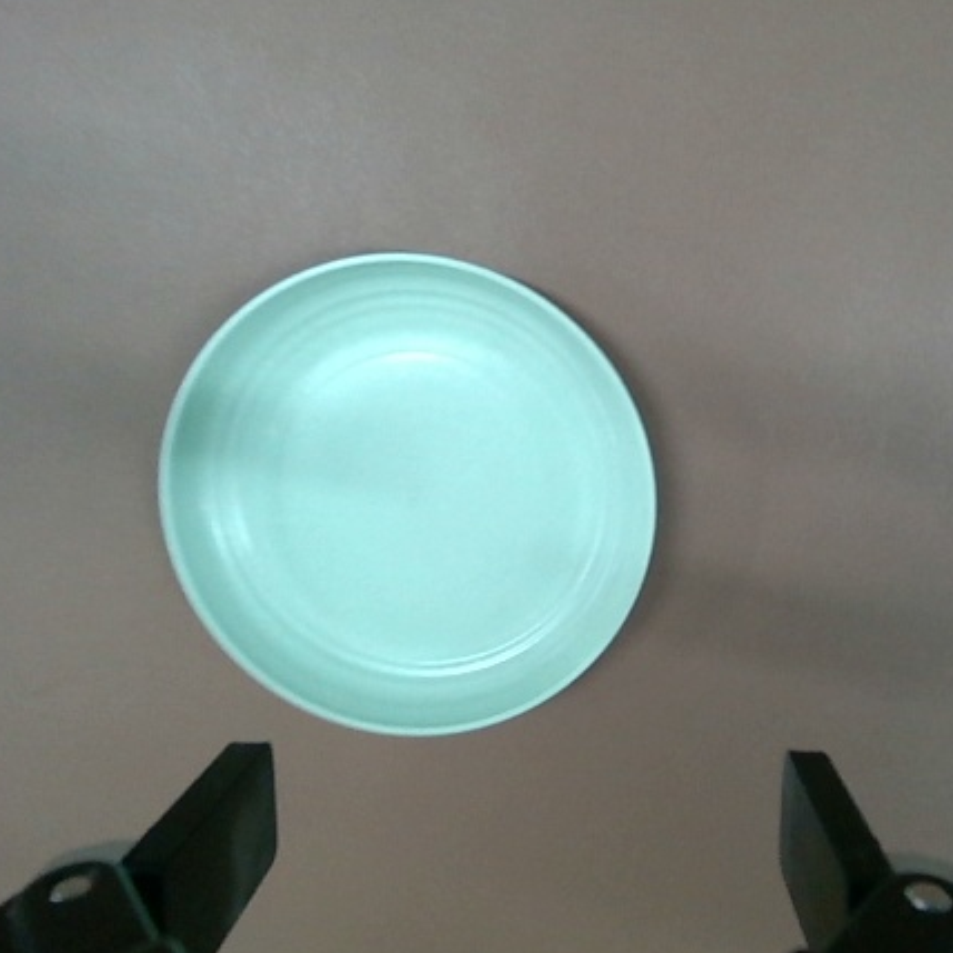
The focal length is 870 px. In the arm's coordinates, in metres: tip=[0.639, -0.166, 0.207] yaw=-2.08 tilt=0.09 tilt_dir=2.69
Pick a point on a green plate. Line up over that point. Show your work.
Green plate: pixel (410, 479)
Spot straight below the gripper: (557, 523)
Gap right in the picture: about -0.062 m
Gap up in the picture: about 0.019 m
Picture right, in the arm's axes = (cos(yaw), sin(yaw)) = (cos(-2.08), sin(-2.08)) = (-0.487, -0.873)
Picture up, in the arm's axes = (-sin(yaw), cos(yaw)) = (0.873, -0.487)
Move = gap right * picture right + gap up * picture up = -0.062 * (-0.487, -0.873) + 0.019 * (0.873, -0.487) = (0.047, 0.045) m
New position = tip + move = (0.639, -0.166) + (0.047, 0.045) = (0.686, -0.121) m
Distance to move = sqrt(0.047^2 + 0.045^2) = 0.065 m
Lined up before the move (within 0.02 m)? 0.065 >= 0.02, so no
